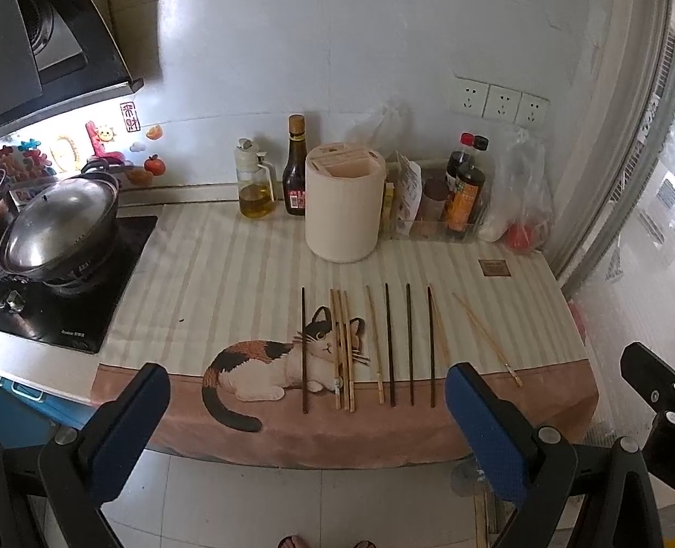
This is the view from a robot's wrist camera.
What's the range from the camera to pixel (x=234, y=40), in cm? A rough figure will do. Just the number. 51
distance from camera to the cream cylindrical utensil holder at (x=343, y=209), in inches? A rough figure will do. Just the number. 23
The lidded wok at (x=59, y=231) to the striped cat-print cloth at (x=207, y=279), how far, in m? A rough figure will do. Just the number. 0.34
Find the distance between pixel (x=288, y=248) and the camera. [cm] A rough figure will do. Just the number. 70
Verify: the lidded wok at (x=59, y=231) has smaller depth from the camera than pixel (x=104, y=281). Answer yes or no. yes
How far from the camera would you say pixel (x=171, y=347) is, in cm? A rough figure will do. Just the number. 53
